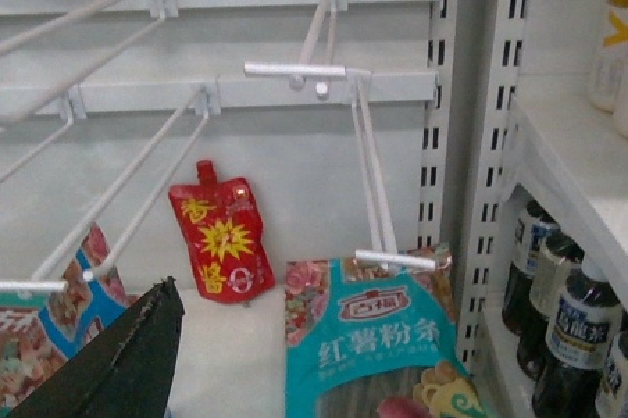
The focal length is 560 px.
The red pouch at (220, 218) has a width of 0.09 meters.
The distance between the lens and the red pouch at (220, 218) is 0.63 meters.
